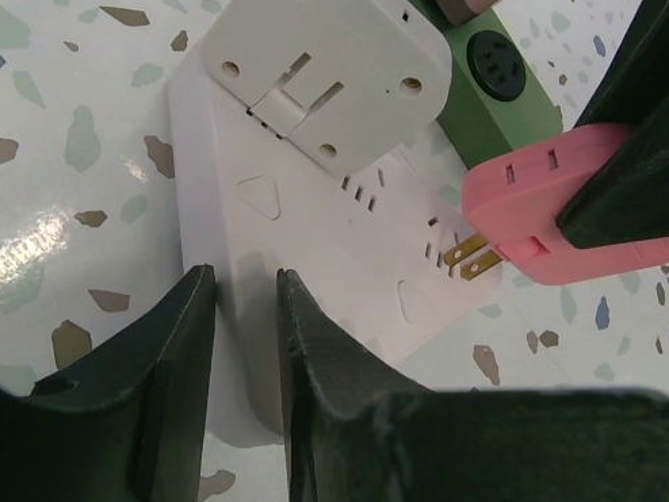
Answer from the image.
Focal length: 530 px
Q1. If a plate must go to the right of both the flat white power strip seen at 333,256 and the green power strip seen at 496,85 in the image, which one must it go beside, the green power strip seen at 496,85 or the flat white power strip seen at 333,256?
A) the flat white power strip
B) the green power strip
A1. B) the green power strip

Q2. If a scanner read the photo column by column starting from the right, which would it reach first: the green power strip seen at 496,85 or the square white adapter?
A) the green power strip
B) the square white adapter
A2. A) the green power strip

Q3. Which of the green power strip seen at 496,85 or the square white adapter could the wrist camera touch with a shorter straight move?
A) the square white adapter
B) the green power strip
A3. A) the square white adapter

